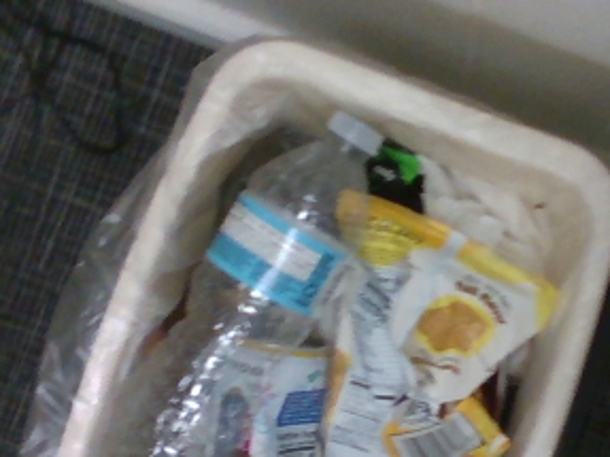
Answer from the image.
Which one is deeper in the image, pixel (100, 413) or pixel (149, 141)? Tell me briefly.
I'd go with pixel (149, 141).
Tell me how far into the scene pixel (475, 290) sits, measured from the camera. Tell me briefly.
Maybe 65.0 cm.
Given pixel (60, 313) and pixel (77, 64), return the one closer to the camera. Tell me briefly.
Looks like pixel (60, 313).
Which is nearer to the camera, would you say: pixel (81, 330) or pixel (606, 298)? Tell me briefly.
Pretty sure it's pixel (81, 330).
